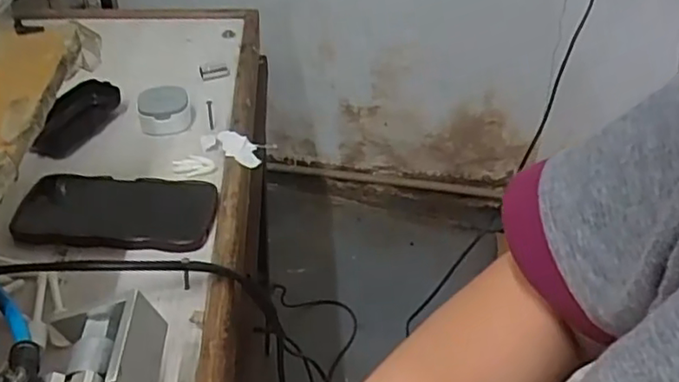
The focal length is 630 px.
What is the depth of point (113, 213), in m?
0.544
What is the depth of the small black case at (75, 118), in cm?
66.7
